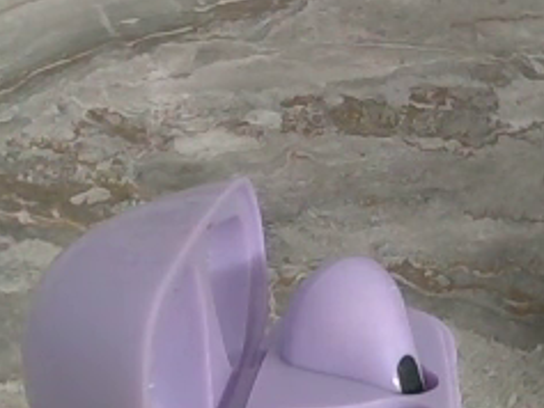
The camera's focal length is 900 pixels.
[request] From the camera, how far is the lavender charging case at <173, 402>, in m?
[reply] 0.071 meters from the camera.
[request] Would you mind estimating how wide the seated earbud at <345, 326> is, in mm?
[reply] Probably around 12 millimeters.
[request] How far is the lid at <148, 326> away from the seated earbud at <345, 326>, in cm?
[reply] Just about 2.6 centimeters.
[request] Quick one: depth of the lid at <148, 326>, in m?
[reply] I'd say 0.066 meters.
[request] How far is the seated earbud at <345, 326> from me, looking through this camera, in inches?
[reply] I'd estimate 3.4 inches.
